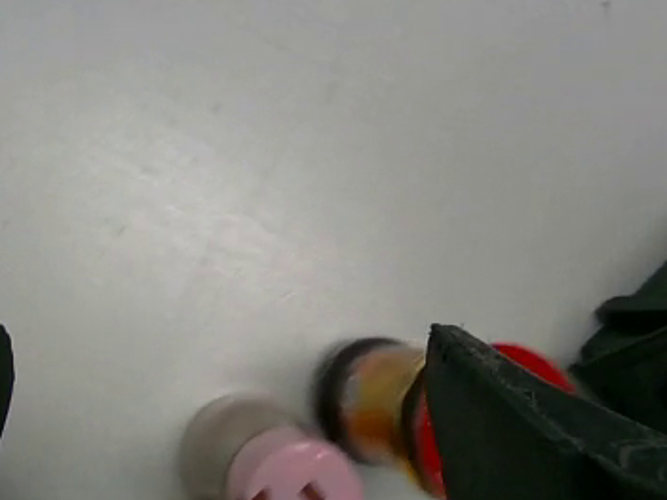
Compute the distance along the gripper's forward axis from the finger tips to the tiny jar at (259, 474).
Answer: 3.2 centimetres from the fingertips.
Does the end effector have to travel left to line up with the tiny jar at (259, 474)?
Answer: Nope.
